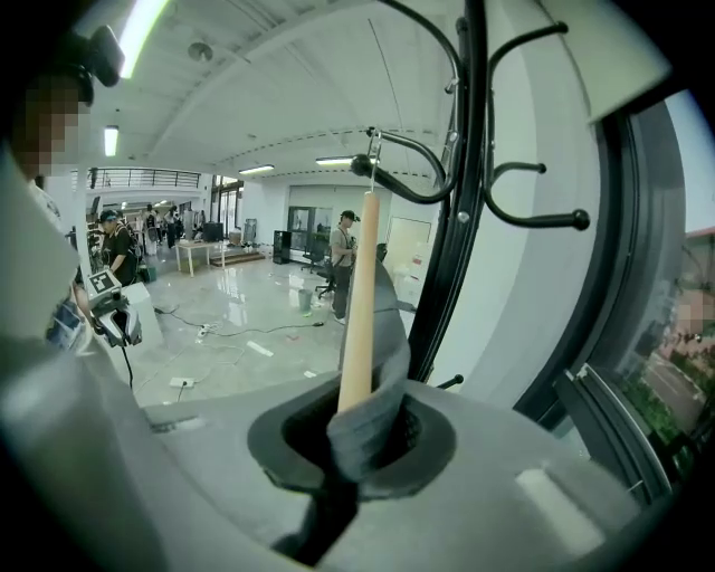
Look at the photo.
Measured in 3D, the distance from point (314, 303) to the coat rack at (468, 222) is 9.1 feet.
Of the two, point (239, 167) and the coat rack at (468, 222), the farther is point (239, 167).
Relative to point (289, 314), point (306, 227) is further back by 7.1 feet.
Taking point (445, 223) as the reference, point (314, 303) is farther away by 8.5 feet.
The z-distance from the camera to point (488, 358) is 1.1 feet.
